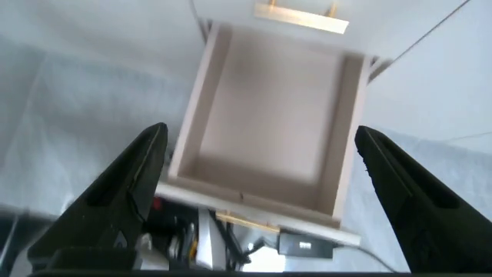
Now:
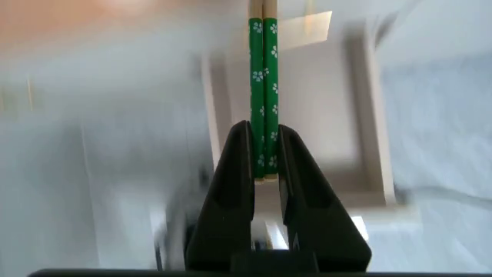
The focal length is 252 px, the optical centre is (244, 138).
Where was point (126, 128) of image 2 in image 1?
[93, 83]
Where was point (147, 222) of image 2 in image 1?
[67, 190]
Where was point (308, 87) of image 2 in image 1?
[294, 101]
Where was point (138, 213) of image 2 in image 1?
[62, 177]
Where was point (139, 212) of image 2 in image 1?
[63, 176]
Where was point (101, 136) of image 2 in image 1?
[60, 81]
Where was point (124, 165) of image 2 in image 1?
[71, 120]
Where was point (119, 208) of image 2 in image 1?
[42, 164]
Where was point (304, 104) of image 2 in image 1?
[284, 115]
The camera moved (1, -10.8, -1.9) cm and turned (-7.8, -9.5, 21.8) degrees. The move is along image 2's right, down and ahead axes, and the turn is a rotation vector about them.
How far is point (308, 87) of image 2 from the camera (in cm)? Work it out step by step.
Same point in image 1: (294, 101)
Lens distortion: small
Corrected for the turn = (294, 101) rotated by (7.8, 9.5, -21.8) degrees = (315, 38)
Disparity in y = 38 - 87 = -49 px
Pixels from centre = 38 - 138 = -100 px
Depth = (focal length · move down - pixels from centre · move ahead) / disparity = (252 · (-10.8) - (-100) · (-1.9)) / (-49) = (-2721.6 - 190) / (-49) = -2911.6 / (-49) = 59.4 cm
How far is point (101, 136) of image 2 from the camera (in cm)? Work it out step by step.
Same point in image 1: (60, 81)
Lens distortion: small
Corrected for the turn = (60, 81) rotated by (7.8, 9.5, -21.8) degrees = (101, 113)
Disparity in y = 113 - 136 = -23 px
Pixels from centre = 113 - 138 = -25 px
Depth = (focal length · move down - pixels from centre · move ahead) / disparity = (252 · (-10.8) - (-25) · (-1.9)) / (-23) = (-2721.6 - 47.5) / (-23) = -2769.1 / (-23) = 120.4 cm
